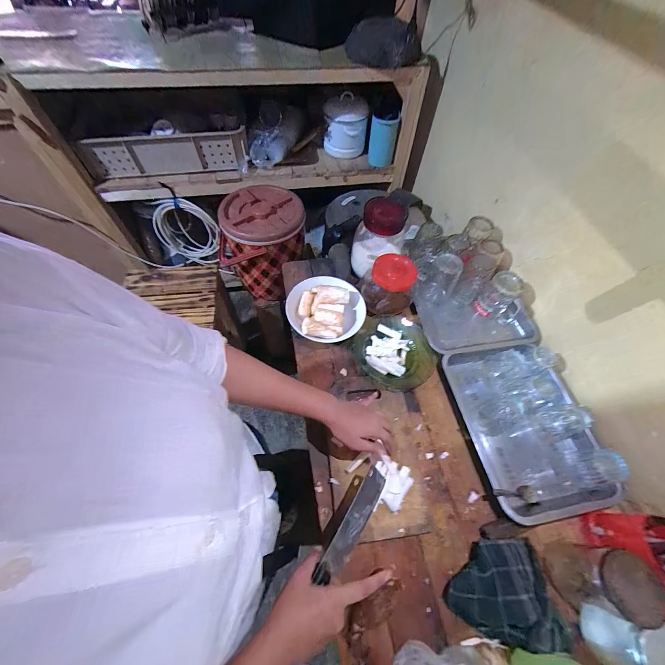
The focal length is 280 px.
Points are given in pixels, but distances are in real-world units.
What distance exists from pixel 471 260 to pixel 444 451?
1.550 feet

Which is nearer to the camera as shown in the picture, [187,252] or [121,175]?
[121,175]

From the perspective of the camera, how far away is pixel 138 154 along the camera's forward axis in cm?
107.0

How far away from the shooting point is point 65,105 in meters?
1.012

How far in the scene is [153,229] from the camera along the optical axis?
1.309 m

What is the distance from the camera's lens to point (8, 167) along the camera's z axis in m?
0.981

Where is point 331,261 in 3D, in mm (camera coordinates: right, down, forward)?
(-2, -203, 803)

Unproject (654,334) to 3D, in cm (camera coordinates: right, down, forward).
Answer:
(56.1, 0.3, 48.7)

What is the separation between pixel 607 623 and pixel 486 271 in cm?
64.0

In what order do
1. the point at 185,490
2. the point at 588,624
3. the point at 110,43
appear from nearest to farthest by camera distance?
the point at 185,490 < the point at 588,624 < the point at 110,43

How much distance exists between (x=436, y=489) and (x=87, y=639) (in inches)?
21.64

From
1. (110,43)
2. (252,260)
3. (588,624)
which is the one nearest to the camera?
(588,624)

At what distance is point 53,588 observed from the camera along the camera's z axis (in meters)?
0.131

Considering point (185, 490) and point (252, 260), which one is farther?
point (252, 260)

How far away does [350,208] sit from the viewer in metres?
1.090

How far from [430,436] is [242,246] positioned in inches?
29.76

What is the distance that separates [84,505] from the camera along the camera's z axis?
14.9cm

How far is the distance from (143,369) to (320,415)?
0.295 m

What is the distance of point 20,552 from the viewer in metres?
0.126

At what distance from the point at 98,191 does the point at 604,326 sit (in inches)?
65.04

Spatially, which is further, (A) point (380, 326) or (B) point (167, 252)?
(B) point (167, 252)

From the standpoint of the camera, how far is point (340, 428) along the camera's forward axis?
1.524ft

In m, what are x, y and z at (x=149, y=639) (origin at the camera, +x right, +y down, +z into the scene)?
(-0.099, 0.166, 0.151)
